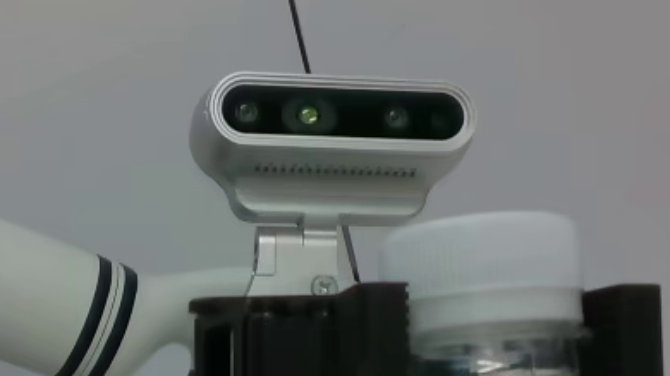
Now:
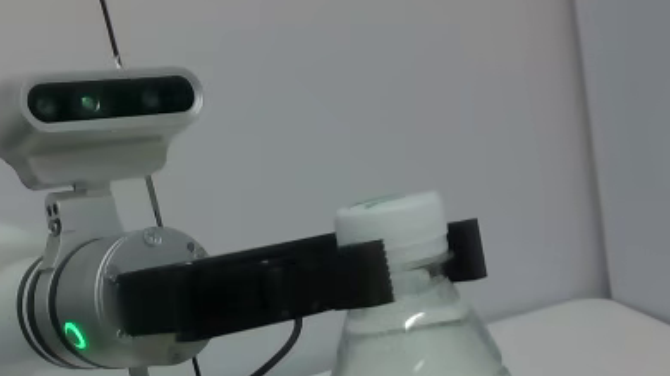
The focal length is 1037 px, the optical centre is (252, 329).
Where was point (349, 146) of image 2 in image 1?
[569, 199]
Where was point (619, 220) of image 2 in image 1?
out of view
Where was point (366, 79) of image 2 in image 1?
[590, 126]
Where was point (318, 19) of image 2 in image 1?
[536, 62]
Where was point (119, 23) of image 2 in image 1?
[319, 74]
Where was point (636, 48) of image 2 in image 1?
out of view
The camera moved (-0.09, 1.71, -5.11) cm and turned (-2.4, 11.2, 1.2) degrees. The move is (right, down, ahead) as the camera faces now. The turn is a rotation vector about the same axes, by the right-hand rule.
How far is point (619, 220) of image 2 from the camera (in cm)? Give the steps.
Match in image 1: out of view, so can't triangulate
Estimated depth ≈ 84.7 cm
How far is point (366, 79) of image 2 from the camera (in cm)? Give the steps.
Match in image 1: (590, 126)
Lens distortion: small
With the camera's turn undone = (590, 126) rotated by (2.4, -11.2, -1.2) degrees = (374, 85)
Disparity in x = 374 − 366 = 8 px, too small to triangulate
Estimated depth ≈ 81.6 cm
